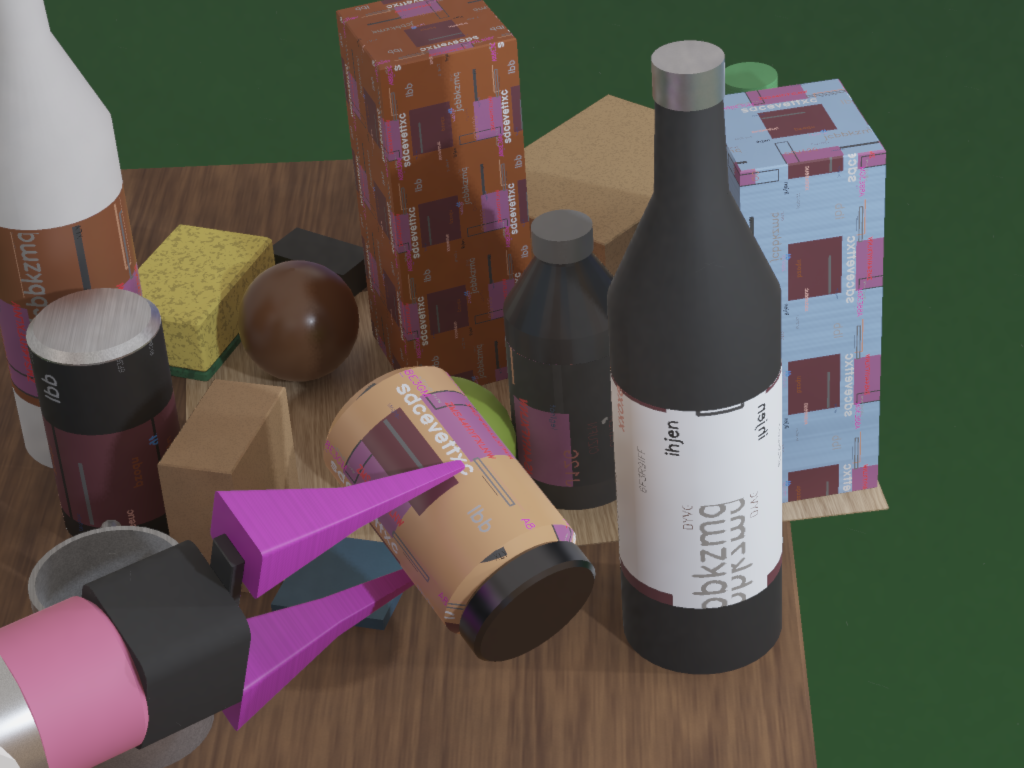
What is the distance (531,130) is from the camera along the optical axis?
11.525ft

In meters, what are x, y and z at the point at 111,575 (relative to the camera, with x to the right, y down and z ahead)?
(-0.158, 0.075, 0.975)

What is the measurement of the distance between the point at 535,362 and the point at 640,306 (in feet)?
0.55

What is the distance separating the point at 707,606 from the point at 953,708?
1.40 m

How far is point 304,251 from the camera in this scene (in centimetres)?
145.1

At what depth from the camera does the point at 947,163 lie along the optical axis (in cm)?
336.2

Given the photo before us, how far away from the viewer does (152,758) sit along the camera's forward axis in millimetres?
1118

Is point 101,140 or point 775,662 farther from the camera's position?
point 101,140

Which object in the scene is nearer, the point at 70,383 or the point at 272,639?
the point at 272,639

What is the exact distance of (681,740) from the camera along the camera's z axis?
3.663 ft

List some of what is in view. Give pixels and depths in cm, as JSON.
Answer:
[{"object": "bottle", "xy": [696, 396], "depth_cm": 106.3}, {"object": "can", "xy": [105, 406], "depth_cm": 120.1}]

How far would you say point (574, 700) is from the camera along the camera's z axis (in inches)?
45.01

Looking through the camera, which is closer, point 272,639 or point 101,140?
point 272,639

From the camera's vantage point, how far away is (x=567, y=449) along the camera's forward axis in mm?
1239

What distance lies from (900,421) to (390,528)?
1.90 meters

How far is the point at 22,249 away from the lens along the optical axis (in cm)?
124.0

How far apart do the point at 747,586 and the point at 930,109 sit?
245.7 centimetres

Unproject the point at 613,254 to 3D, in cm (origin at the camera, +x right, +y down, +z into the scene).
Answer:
(5.7, -7.3, 139.0)
